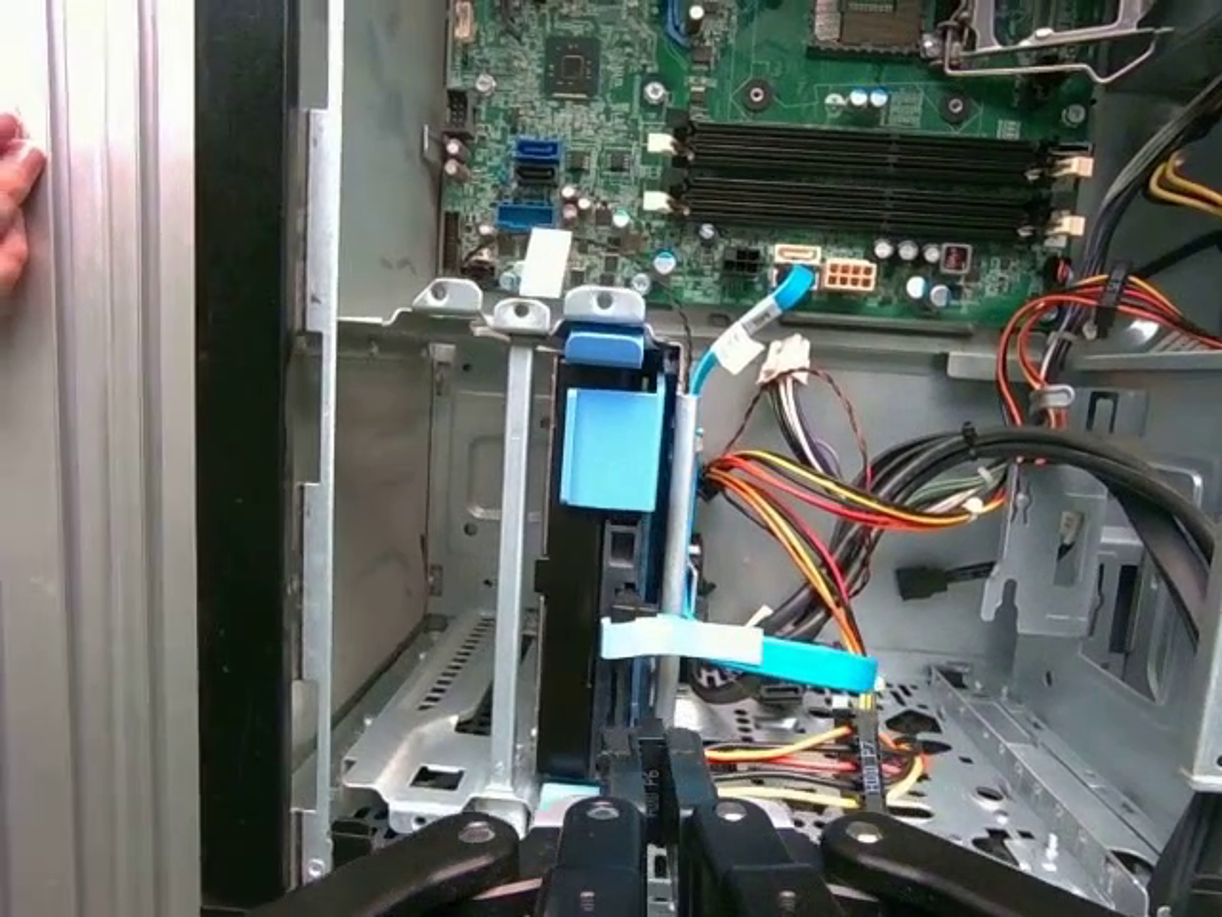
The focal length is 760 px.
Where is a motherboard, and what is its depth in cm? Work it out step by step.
Location: (715, 144)
Edge pixels: (443, 139), (1088, 169)
Apparent span = √((1088 - 443)² + (169 - 139)²) = 646 px
Actual span ≈ 23.4 cm
Depth = focal length × actual span / apparent span = 760 × 23.4 / 646 = 27.5 cm
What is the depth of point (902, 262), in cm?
28.8
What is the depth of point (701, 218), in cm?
28.8
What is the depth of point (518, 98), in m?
0.29
